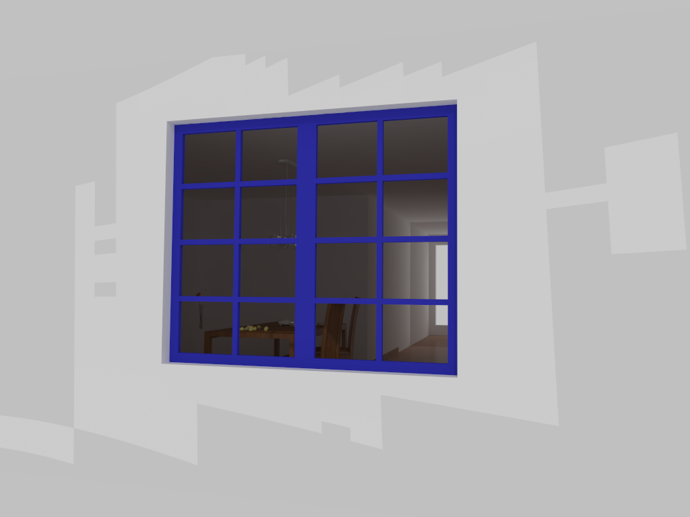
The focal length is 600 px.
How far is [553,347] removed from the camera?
9.54 ft

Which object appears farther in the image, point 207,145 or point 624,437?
point 207,145

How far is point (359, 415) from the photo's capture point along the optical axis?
3.15 metres

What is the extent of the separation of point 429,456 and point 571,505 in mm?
699

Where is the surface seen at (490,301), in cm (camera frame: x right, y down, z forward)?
(73, 21, 300)

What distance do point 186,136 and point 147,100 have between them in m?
1.75

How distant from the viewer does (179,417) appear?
343 centimetres

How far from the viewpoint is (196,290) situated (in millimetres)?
9185

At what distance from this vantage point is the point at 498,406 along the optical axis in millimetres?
2962

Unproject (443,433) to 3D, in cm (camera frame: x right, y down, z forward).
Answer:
(50, 89, 303)

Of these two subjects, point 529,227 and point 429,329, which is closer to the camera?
point 529,227

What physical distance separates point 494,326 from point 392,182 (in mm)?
4782

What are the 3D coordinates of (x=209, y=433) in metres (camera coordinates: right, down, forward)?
(-0.77, 0.99, 3.37)

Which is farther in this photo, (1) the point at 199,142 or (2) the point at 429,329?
(2) the point at 429,329

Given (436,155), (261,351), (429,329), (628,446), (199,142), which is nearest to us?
(628,446)

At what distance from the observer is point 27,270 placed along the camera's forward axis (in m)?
3.76

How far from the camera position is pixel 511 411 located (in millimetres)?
2944

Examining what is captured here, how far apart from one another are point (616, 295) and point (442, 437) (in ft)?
3.60

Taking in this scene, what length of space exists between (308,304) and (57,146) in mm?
1912

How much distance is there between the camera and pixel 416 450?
3060 millimetres

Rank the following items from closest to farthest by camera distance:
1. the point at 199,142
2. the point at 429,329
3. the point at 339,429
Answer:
the point at 339,429
the point at 199,142
the point at 429,329

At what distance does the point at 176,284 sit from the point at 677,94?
112 inches

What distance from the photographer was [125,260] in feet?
11.7
